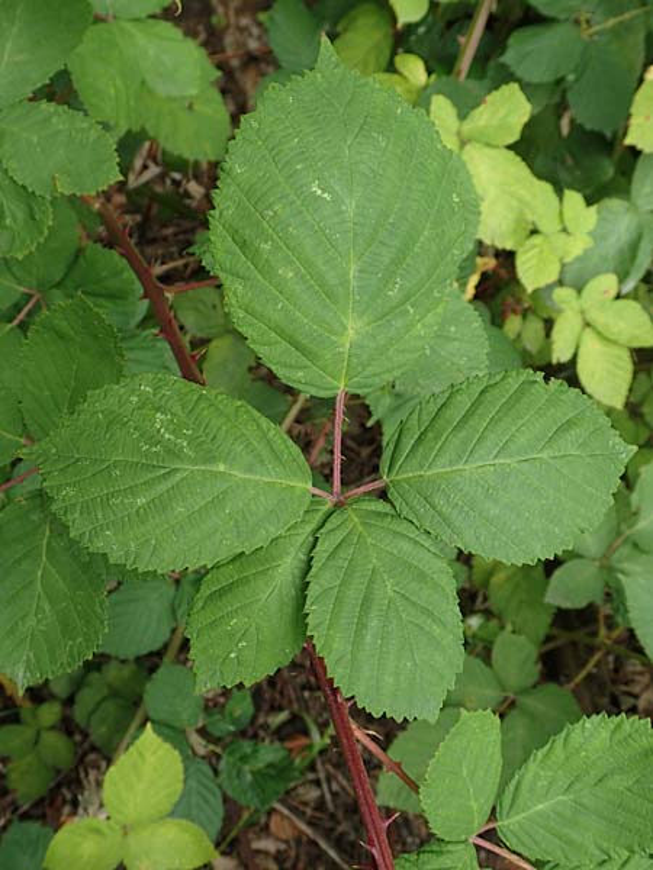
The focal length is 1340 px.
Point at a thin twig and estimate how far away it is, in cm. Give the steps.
Position in the image: (151, 292)
Opposite edges: (100, 200), (200, 383)
Size in the image = √((200 - 100)² + (383 - 200)²) = 209 px
Physical size ≈ 6.7 cm
Distance from the camera = focal length × physical size / size in the image = 1340 × 6.7 / 209 = 43.0 cm
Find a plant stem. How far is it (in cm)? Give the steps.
Position in the image: (353, 766)
Opposite edges: (309, 641), (388, 867)
Size in the image = √((388 - 309)² + (867 - 641)²) = 239 px
Physical size ≈ 6.1 cm
Distance from the camera = focal length × physical size / size in the image = 1340 × 6.1 / 239 = 34.2 cm
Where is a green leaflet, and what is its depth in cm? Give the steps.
Position in the image: (338, 231)
Opposite edges: (327, 48), (338, 387)
Size in the image = √((338 - 327)² + (387 - 48)²) = 339 px
Physical size ≈ 8.5 cm
Distance from the camera = focal length × physical size / size in the image = 1340 × 8.5 / 339 = 33.6 cm
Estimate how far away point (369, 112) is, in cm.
33.3
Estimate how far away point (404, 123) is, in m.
0.336
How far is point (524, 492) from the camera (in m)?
0.334
